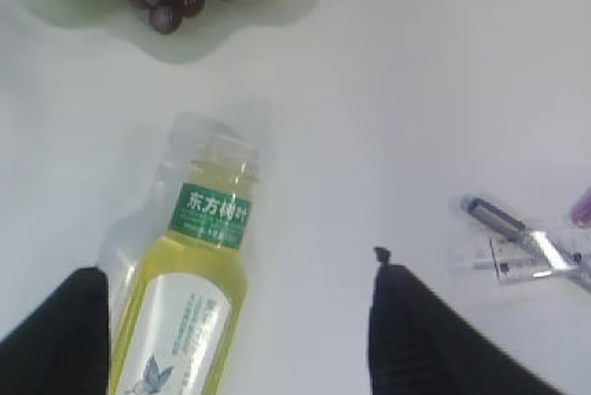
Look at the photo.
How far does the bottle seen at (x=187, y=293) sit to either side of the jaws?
Left 0.9 inches.
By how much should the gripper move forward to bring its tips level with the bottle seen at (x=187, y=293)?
7.3 inches.
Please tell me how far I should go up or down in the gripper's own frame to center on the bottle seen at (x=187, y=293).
Down 4.8 inches.
